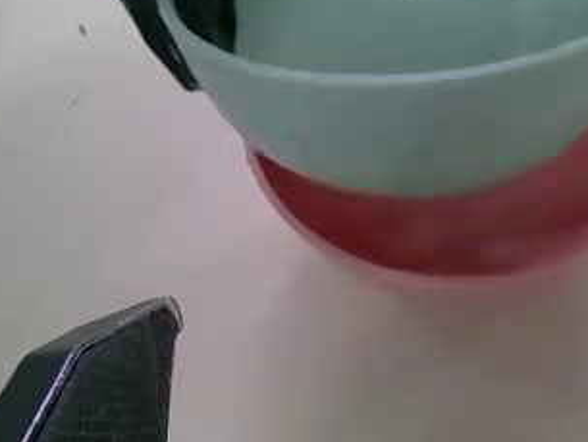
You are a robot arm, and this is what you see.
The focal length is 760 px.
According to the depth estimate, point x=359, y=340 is 23 centimeters from the camera.
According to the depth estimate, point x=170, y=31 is 18 centimeters from the camera.
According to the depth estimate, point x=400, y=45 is 23 centimeters from the camera.
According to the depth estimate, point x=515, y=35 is 21 centimeters from the camera.
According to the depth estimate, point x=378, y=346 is 23 centimeters from the camera.
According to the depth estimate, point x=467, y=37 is 22 centimeters from the camera.
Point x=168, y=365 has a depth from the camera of 10 centimeters.
